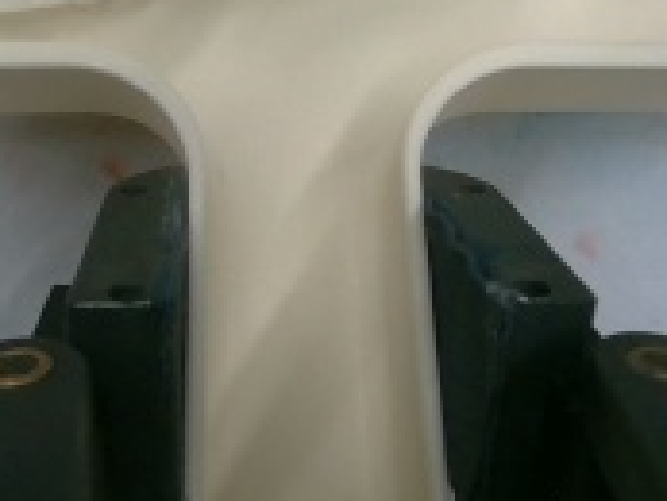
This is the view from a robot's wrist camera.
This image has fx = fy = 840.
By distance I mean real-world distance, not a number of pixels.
The straight-line distance between pixel column 634, row 210 and pixel column 264, row 59 is 6.0 cm.
Seen from the camera, pixel column 510, row 136 lies at a depth of 12.4 cm.
The distance between the lens and pixel column 213, row 21 is 11.6 cm.
Judging by eye, pixel column 291, row 17 is 11.7 cm from the camera.
Measured from the camera, the closer of pixel column 634, row 210 and pixel column 356, row 283 is pixel column 356, row 283.
